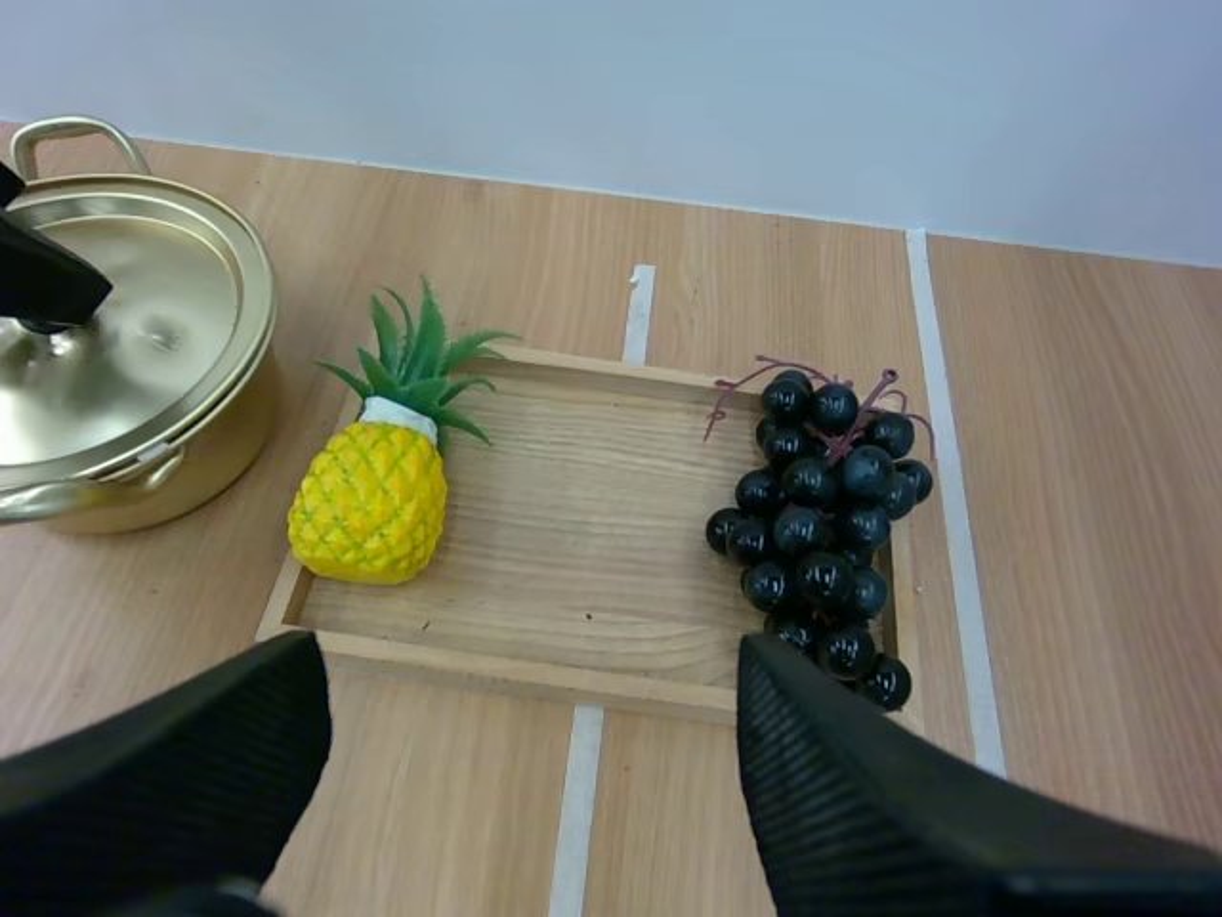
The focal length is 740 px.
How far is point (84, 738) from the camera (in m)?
0.076
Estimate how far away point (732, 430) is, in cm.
36.5
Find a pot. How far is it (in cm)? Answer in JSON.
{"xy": [138, 402], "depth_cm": 28.2}
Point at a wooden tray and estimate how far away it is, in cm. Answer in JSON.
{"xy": [575, 587], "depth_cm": 32.0}
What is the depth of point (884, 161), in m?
0.421
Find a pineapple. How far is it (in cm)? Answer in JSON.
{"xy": [367, 514], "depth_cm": 27.1}
